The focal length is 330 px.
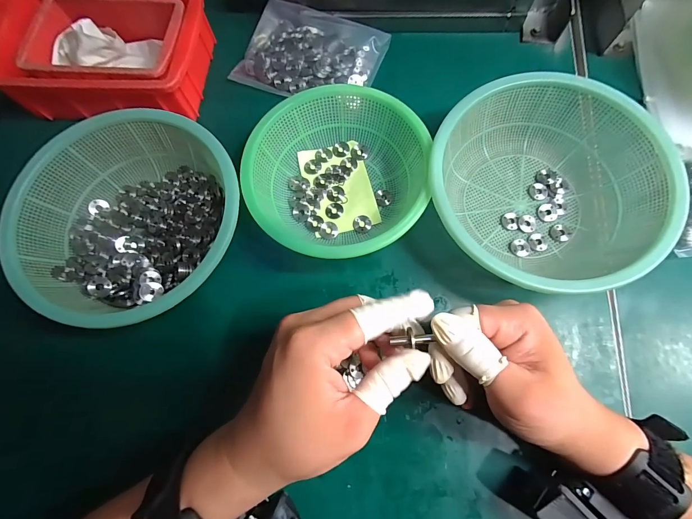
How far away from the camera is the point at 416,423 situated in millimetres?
271

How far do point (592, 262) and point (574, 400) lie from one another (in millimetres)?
139

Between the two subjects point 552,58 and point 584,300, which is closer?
point 584,300

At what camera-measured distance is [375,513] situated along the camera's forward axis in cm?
25.6

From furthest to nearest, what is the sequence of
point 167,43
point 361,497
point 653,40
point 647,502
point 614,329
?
point 653,40 > point 167,43 > point 614,329 > point 361,497 > point 647,502

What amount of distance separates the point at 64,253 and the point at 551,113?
0.467 meters

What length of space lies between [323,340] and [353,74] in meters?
0.303

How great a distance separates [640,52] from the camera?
365 mm

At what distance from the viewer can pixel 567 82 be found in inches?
11.39

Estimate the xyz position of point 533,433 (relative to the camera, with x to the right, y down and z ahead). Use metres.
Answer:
(0.111, 0.103, 0.198)

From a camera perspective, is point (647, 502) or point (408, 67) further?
point (408, 67)

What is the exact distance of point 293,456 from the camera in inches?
7.17

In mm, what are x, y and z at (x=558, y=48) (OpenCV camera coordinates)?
(237, -237, 374)

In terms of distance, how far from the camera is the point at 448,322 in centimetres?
20.6

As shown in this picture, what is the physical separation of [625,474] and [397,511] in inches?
6.03

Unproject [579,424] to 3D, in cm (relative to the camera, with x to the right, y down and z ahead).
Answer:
(14.2, 10.0, 20.2)

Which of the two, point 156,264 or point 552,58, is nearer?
point 156,264

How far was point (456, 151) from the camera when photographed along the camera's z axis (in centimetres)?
31.5

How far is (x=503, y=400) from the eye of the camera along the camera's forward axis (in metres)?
0.194

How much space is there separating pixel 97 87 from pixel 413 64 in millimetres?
333

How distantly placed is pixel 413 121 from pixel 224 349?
0.871ft

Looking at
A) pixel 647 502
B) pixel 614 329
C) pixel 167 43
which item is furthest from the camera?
pixel 167 43

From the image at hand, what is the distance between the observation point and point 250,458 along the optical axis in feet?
0.606
